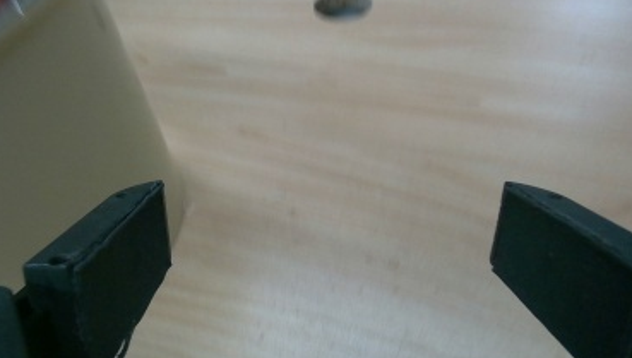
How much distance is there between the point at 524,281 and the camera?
8.5 cm

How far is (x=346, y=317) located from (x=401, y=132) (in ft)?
0.375

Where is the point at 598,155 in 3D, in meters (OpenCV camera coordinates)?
(0.153, -0.013, 0.209)

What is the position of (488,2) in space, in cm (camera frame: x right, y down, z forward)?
(13.7, -14.0, 29.8)

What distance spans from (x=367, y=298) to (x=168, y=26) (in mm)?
282

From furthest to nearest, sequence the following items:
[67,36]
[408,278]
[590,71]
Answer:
[590,71] > [408,278] > [67,36]

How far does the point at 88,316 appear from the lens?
59mm

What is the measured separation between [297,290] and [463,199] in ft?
0.321

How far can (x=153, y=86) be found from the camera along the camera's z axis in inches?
10.65

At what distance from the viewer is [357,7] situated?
12.16 inches

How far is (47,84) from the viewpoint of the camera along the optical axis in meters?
0.105

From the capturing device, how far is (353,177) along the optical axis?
0.211 meters

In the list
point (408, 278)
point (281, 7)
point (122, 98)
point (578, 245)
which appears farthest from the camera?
point (281, 7)

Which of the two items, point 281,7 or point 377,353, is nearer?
point 377,353

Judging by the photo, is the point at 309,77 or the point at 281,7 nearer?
the point at 309,77

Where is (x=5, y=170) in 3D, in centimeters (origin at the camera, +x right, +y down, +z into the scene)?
(-8.9, -0.2, 10.2)

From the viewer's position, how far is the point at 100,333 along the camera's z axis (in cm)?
6.2

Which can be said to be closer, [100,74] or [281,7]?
[100,74]

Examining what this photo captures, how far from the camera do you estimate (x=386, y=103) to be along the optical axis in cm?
24.2

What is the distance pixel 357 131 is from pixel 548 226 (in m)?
0.159

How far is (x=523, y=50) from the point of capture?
263 millimetres

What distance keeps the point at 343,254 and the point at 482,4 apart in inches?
9.46

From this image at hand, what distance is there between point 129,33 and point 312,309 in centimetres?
28.7
